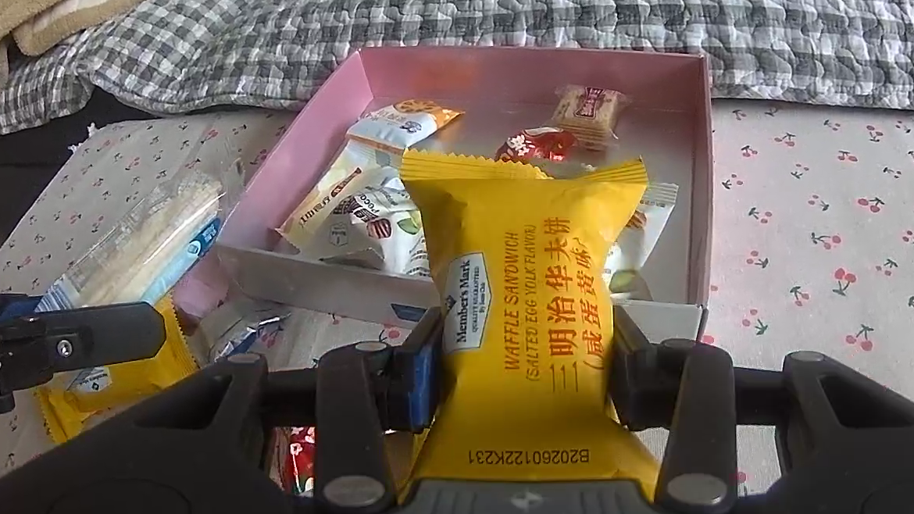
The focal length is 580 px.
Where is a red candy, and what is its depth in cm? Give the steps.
Location: (539, 143)
Endpoints: (503, 143), (573, 144)
Span in pixels = √((573 - 503)² + (144 - 143)²) = 70 px
True span ≈ 3.8 cm
Distance = focal length · true span / span in pixels = 580 · 3.8 / 70 = 31.5 cm
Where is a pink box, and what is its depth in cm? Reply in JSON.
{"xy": [500, 86], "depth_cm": 40.6}
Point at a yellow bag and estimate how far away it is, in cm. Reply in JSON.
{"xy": [518, 241], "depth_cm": 12.3}
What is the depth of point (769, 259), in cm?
28.6
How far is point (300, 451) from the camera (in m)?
0.205
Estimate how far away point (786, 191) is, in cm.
32.2
